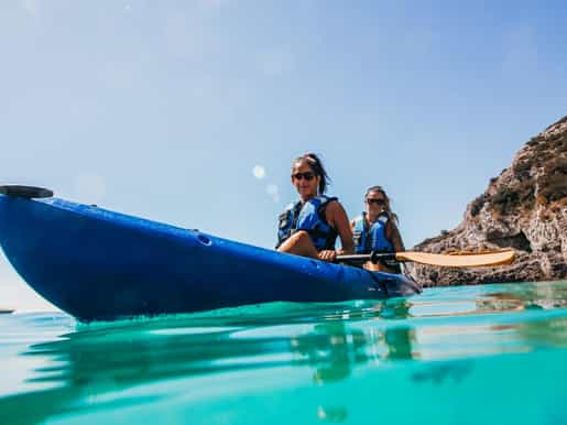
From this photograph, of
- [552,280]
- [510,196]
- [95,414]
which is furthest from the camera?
[510,196]

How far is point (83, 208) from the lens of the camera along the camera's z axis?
3.25 meters

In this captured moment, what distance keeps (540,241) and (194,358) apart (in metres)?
24.7

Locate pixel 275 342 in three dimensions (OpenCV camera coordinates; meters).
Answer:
(-0.03, 0.57, 1.85)

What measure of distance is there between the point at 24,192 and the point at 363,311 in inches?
105

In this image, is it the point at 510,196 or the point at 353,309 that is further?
the point at 510,196

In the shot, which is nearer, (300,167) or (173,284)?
(173,284)

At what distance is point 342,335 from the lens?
193 centimetres

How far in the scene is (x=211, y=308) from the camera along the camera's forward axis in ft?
11.5

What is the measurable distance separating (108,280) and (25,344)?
2.19ft

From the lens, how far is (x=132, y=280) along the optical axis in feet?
10.8

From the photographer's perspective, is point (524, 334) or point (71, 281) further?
point (71, 281)

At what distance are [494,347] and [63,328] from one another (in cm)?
350

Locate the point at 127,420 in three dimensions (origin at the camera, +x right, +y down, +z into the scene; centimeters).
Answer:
(-36, 48, 101)

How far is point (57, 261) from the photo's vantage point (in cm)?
322

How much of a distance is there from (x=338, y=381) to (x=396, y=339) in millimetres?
662

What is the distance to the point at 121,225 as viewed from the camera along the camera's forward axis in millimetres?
3246

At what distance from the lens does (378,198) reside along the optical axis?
7.01 meters

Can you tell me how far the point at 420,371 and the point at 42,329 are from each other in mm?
3716

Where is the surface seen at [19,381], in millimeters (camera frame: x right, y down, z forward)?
(-923, 592, 1528)

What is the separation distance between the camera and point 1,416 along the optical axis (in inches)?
44.5

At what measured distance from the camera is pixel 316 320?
2.62 metres

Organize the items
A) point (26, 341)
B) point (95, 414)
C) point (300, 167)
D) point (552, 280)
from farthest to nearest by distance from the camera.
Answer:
1. point (552, 280)
2. point (300, 167)
3. point (26, 341)
4. point (95, 414)
